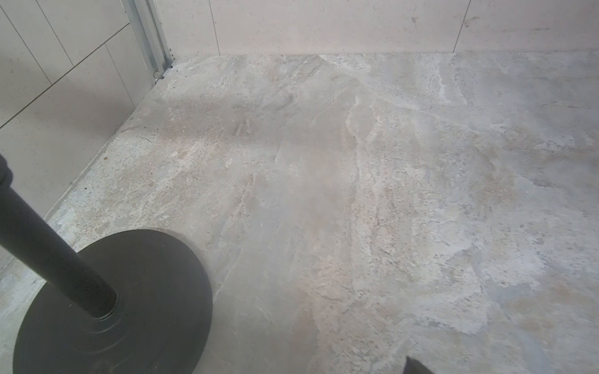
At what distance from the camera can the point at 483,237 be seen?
203 millimetres

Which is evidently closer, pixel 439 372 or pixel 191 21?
pixel 439 372

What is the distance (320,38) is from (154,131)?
9.51 inches

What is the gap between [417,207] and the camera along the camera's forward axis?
21.8 cm

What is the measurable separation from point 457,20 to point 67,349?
0.466 m

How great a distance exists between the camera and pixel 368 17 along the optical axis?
384mm

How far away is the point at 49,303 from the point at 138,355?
2.90 inches

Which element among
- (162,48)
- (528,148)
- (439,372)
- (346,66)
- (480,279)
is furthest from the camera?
(162,48)

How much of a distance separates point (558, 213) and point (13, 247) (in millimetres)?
299

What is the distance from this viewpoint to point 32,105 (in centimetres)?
23.9

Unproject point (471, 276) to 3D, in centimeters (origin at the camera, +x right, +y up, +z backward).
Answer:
(9.8, -4.9, -18.6)

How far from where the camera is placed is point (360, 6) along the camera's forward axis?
37.8cm

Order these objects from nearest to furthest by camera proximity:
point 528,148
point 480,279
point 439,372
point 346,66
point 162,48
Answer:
point 439,372 → point 480,279 → point 528,148 → point 346,66 → point 162,48

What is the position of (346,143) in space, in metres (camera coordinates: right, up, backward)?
(0.038, 0.035, -0.266)

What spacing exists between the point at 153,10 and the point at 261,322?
1.269 ft

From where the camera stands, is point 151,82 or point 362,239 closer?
point 362,239

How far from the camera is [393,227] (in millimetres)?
208

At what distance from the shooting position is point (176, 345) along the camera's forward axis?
147 millimetres

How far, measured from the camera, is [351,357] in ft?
0.514

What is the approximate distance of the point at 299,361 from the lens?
0.155 metres

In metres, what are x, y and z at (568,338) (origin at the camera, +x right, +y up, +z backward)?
(0.132, -0.071, -0.165)

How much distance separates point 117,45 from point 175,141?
143mm

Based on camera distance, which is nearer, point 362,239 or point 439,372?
point 439,372
